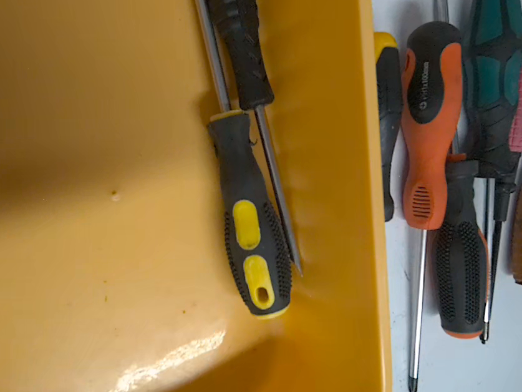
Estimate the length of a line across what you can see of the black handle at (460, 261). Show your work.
Real span ≈ 9.2 cm
Opposite edges: (455, 162), (465, 337)
Span in the image = √((465 - 455)² + (337 - 162)²) = 175 px
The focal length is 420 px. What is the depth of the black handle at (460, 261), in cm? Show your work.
Distance from the camera = focal length × real span / span in the image = 420 × 9.2 / 175 = 22.1 cm
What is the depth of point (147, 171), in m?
0.170
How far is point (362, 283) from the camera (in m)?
0.157
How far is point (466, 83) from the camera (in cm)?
24.5
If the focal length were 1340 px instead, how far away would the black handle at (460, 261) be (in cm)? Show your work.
Distance from the camera = focal length × real span / span in the image = 1340 × 9.2 / 175 = 70.4 cm
